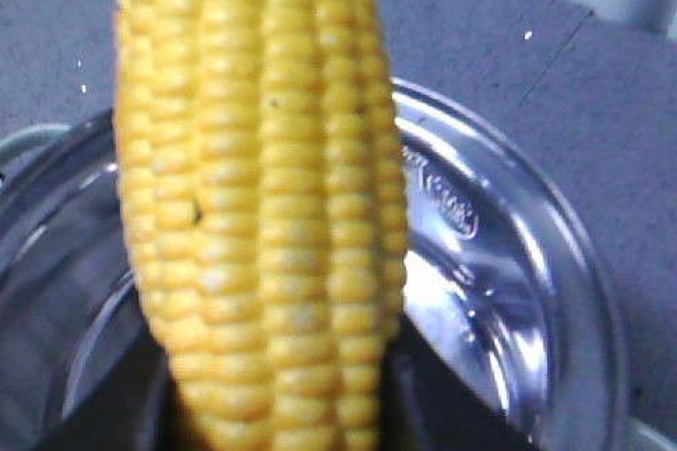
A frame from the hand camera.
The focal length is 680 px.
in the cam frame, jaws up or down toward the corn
Up
